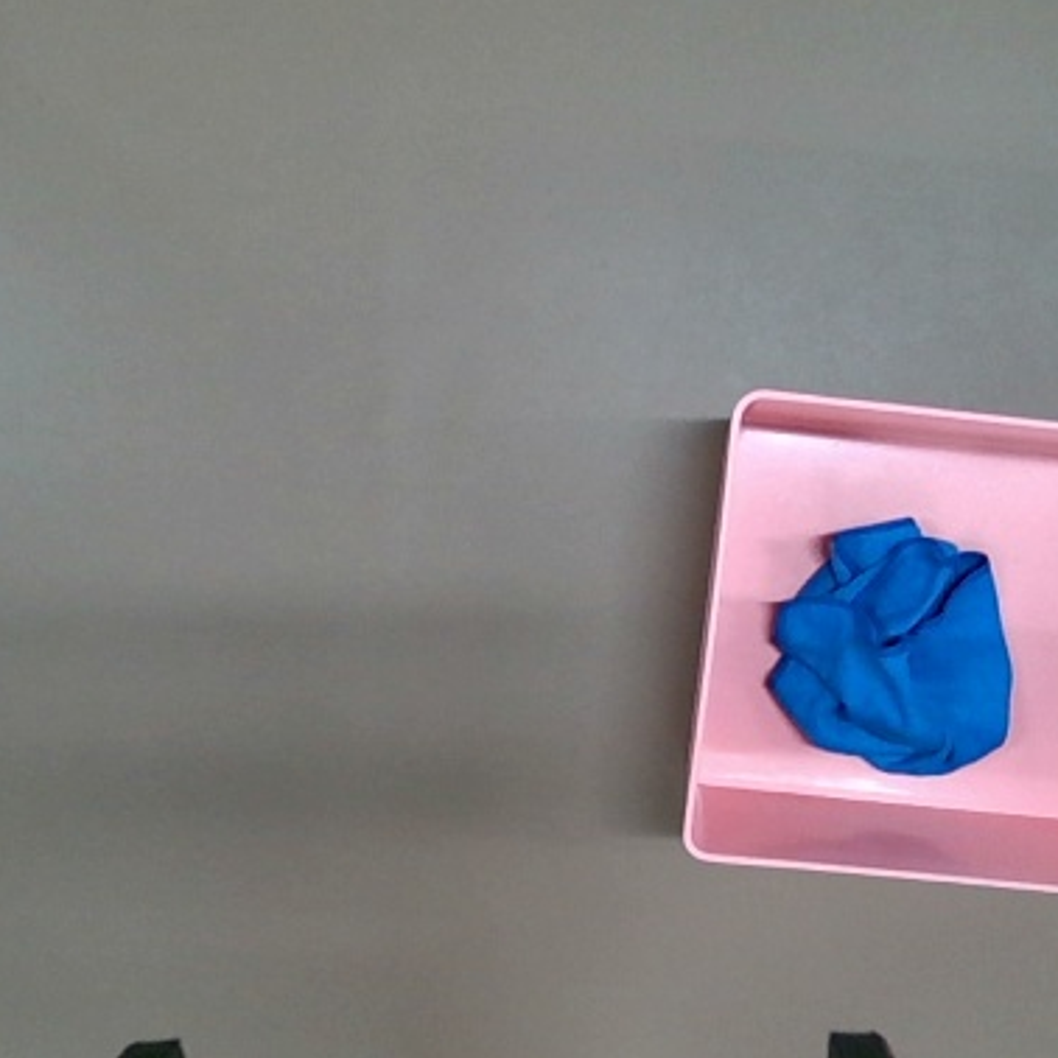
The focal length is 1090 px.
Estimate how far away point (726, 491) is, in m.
0.555
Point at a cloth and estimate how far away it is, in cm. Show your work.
Position in the image: (894, 673)
Edge pixels: (885, 769), (903, 518)
Span in pixels = √((903 - 885)² + (769 - 518)²) = 252 px
Actual span ≈ 14.8 cm
Distance = focal length · actual span / span in pixels = 1090 · 14.8 / 252 = 64.0 cm
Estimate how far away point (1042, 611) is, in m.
0.638
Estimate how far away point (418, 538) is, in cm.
64.0
